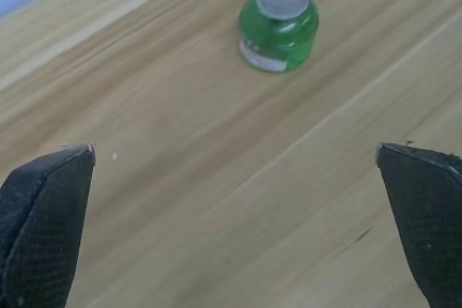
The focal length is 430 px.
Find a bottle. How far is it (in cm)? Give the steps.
Position in the image: (278, 19)
Endpoints: (249, 0), (311, 0)
Apparent span = 311 - 249 = 62 px
True span ~ 3.2 cm
Distance = focal length * true span / apparent span = 430 * 3.2 / 62 = 22.2 cm
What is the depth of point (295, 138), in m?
0.230
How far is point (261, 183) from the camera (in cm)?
21.9
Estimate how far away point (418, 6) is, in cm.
27.0
